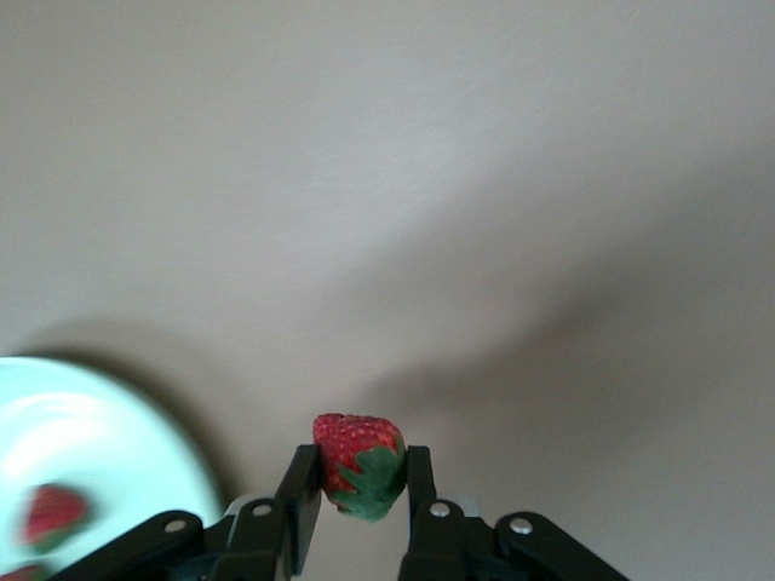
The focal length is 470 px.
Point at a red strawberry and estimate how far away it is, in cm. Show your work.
Position in the image: (361, 447)
Endpoints: (359, 416), (359, 517)
Size in pixels = 517 - 416 = 101 px
Real size ≈ 3.1 cm
Distance = focal length × real size / size in pixels = 470 × 3.1 / 101 = 14.4 cm
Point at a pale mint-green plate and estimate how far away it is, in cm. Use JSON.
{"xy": [76, 429], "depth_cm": 25.9}
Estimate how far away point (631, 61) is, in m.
0.196
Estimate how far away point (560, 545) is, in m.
0.102
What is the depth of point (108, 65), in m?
0.227
